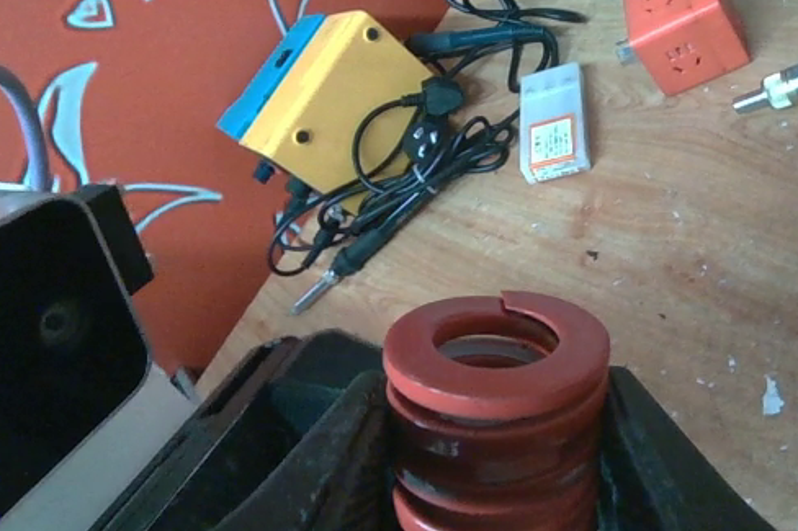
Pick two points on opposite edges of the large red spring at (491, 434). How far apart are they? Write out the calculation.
Real size ~ 2.5 cm
Edge pixels: (399, 434), (599, 434)
Size in the image = 599 - 399 = 200 px
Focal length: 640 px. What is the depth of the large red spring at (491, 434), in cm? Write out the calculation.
Depth = focal length * real size / size in the image = 640 * 2.5 / 200 = 8.0 cm
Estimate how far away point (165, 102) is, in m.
0.597
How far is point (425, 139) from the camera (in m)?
0.542
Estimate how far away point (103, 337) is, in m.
0.110
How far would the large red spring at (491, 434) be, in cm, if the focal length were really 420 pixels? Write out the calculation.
Depth = focal length * real size / size in the image = 420 * 2.5 / 200 = 5.2 cm
